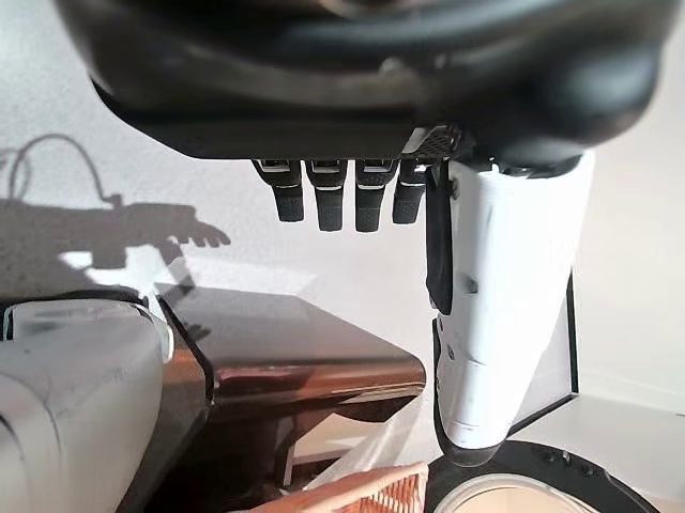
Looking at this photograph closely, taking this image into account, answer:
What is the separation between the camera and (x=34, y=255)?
0.409m

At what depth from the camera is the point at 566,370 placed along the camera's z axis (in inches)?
46.51

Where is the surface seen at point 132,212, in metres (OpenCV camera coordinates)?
(-0.295, -0.052, 0.465)

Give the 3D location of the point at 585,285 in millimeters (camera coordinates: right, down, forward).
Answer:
(830, 125, 1229)

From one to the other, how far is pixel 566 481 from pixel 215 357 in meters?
0.430

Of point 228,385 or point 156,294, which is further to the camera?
point 156,294

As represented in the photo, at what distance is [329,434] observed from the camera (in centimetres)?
30.2

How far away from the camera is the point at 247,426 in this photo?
0.254 metres

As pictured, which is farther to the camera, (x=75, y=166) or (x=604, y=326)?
(x=604, y=326)

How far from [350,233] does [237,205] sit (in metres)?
0.219

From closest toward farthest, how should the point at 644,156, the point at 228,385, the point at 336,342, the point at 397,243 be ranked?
the point at 228,385
the point at 336,342
the point at 397,243
the point at 644,156

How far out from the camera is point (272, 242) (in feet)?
1.868

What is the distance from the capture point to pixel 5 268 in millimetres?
393

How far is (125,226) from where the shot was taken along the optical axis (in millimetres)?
462

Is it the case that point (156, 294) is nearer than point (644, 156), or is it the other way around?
point (156, 294)

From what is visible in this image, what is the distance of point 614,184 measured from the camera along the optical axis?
1.167 m

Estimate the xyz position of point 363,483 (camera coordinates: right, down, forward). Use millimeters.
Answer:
(9, 184, 274)

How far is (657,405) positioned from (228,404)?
4.411 ft

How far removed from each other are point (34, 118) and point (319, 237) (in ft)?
1.338

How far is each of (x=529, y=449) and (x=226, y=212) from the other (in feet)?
1.774

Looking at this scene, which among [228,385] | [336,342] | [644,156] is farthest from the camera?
[644,156]

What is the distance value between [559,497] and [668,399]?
1.009 m

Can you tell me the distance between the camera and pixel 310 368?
295 mm
